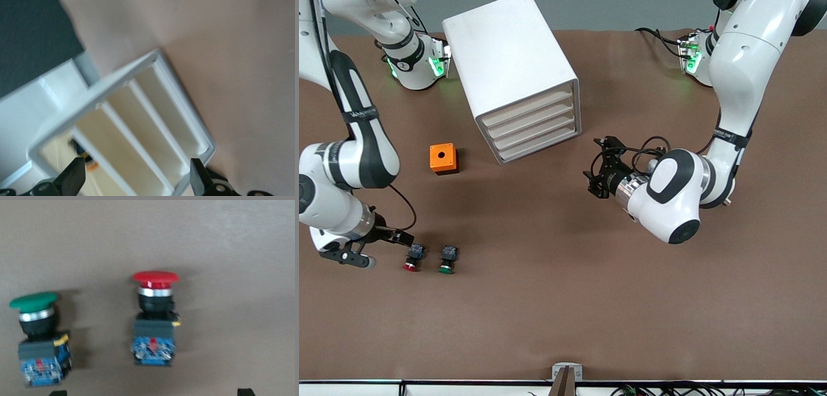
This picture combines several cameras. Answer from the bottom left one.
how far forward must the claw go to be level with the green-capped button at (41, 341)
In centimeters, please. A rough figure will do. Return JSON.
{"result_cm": 9}
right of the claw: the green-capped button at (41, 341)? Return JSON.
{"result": false}
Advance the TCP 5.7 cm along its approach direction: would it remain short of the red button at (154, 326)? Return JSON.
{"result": true}
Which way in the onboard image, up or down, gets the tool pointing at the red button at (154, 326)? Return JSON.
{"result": "up"}
